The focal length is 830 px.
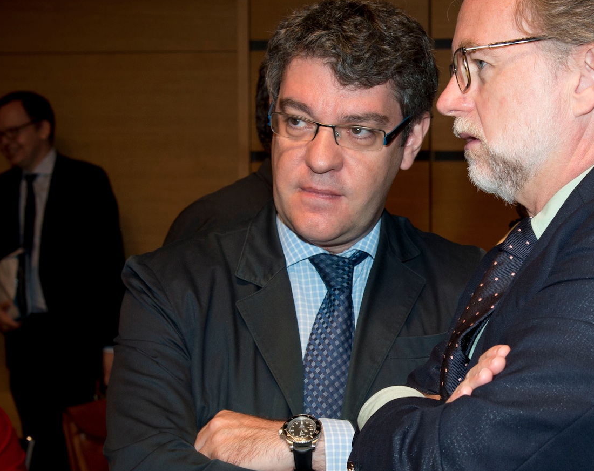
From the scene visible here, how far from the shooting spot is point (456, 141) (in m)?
4.55

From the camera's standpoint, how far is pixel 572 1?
1.17 metres

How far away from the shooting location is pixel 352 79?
160cm

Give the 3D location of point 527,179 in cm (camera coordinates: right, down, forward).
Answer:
(35, -8, 125)

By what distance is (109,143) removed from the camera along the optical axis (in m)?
4.91

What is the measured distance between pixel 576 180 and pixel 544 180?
5 centimetres

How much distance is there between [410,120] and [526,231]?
51 cm

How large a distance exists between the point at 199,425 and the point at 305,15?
2.65 ft

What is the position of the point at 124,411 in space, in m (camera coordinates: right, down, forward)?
(-0.30, 0.30, 1.44)

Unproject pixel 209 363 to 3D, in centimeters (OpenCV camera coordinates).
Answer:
(-16, 23, 151)

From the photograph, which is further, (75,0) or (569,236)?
(75,0)

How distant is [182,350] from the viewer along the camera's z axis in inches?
59.7

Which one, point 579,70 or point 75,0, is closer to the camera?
point 579,70

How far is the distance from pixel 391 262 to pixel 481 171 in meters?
0.42

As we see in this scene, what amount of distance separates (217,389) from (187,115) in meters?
3.53

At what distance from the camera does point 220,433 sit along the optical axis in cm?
139

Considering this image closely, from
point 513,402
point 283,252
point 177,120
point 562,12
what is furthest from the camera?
point 177,120

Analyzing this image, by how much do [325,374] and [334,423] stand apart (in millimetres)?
205

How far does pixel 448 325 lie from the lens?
5.29 feet

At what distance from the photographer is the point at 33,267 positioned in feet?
14.3

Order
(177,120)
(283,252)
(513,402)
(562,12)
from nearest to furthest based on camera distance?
(513,402) < (562,12) < (283,252) < (177,120)

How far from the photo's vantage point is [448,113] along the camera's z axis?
138 centimetres

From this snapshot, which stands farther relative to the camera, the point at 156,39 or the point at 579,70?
the point at 156,39
